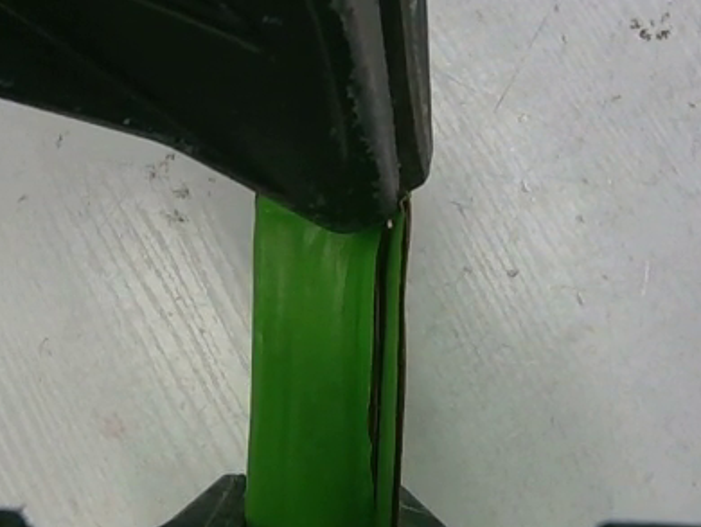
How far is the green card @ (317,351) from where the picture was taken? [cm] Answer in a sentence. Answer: From the lens, the green card @ (317,351) is about 11 cm away.
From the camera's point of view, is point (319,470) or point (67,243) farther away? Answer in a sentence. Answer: Of the pair point (67,243) and point (319,470), the one farther out is point (67,243).
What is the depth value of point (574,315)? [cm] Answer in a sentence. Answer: The z-distance from the camera to point (574,315) is 20 cm.
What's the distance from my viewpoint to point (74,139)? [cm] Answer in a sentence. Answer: The camera is separated from point (74,139) by 22 cm.
